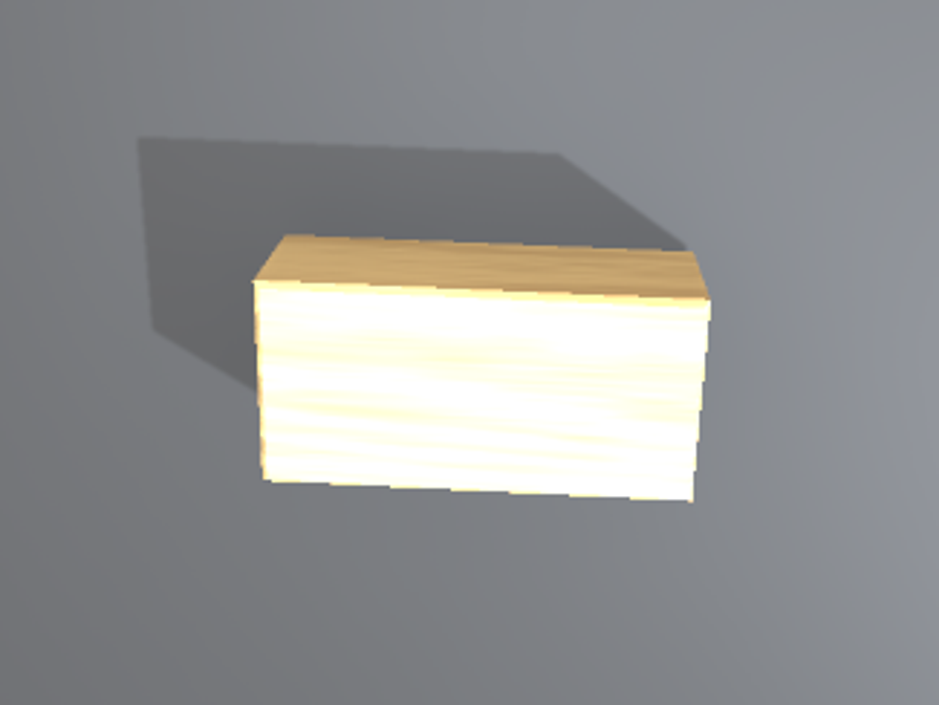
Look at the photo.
lateral gap from the jaws to the spot at (122, 351): left: 7.7 cm
the block approach-axis distance ahead of gripper: 8.3 cm
